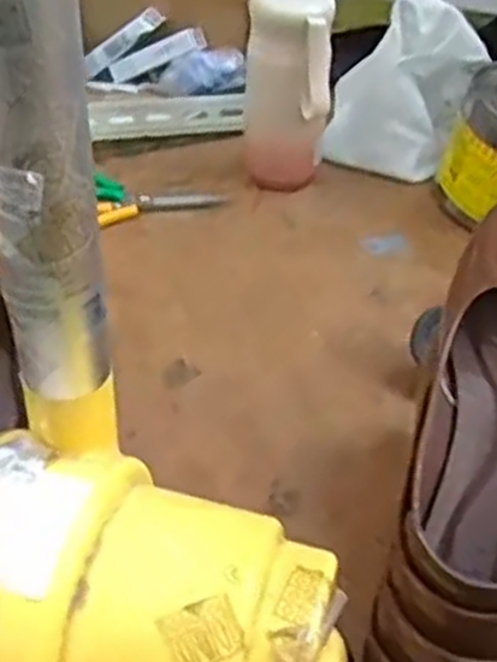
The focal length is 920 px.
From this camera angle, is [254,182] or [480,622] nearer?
[480,622]

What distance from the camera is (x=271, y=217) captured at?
829 millimetres

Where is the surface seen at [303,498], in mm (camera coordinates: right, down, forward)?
(37, 111, 612)

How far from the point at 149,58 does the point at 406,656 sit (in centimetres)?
71.3

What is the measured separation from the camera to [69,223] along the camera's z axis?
296mm

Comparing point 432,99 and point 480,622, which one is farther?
point 432,99

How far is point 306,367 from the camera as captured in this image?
2.277 ft

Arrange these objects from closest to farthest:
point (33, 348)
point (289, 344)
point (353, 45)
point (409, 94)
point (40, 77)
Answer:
point (40, 77) < point (33, 348) < point (289, 344) < point (409, 94) < point (353, 45)

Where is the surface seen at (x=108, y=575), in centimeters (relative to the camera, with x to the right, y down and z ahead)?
(-5.0, 8.8, 33.3)

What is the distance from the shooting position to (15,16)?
0.246 m

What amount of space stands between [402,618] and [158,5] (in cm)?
73.6

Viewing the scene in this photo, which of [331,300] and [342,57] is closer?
[331,300]

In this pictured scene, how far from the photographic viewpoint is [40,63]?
0.847 ft

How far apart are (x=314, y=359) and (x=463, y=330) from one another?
17.9 cm

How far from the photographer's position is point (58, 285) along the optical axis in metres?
0.309

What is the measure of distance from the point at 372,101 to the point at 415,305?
21.9cm

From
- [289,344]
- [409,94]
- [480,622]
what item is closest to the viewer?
[480,622]

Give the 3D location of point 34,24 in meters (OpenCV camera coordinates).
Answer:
(-0.059, -0.084, 0.252)

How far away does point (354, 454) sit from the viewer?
64.0 centimetres

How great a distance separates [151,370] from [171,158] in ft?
0.874

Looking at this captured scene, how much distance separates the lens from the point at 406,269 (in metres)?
0.773

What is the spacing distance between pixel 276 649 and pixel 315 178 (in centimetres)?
60.1

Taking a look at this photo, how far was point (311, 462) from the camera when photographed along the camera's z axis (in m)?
0.630
